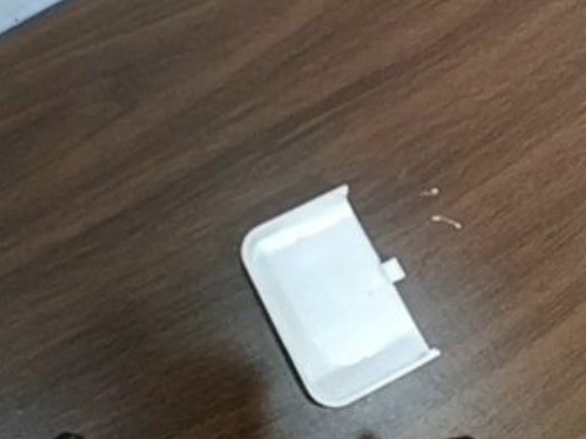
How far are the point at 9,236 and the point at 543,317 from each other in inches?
6.72

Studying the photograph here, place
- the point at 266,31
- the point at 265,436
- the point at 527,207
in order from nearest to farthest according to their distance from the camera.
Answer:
the point at 265,436, the point at 527,207, the point at 266,31

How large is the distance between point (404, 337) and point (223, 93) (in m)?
0.098

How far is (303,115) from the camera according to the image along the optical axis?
182 mm

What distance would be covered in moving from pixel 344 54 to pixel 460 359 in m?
0.107

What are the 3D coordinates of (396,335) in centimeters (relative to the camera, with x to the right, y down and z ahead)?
(3.0, 3.3, 15.8)

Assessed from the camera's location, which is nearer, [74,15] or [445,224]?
[445,224]

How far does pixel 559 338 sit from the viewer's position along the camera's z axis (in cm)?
15.9

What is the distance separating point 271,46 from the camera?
191 mm

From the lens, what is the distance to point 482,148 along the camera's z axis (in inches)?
7.02

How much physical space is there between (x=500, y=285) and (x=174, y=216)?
0.335 feet

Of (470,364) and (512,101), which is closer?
(470,364)

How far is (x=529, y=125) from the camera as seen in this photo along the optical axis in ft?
0.595

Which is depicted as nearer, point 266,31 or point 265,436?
point 265,436

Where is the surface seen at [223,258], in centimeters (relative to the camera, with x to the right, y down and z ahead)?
(-2.1, 1.2, 16.7)

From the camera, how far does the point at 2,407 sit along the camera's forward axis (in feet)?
0.499

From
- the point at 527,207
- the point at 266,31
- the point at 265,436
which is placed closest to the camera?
the point at 265,436

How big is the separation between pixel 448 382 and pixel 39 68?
6.91 inches

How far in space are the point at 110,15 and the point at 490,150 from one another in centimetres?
14.6

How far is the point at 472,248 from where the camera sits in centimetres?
16.8

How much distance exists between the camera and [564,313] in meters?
0.161

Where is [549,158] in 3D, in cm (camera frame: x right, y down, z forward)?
(8.7, -1.9, 17.7)

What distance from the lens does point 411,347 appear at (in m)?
0.157
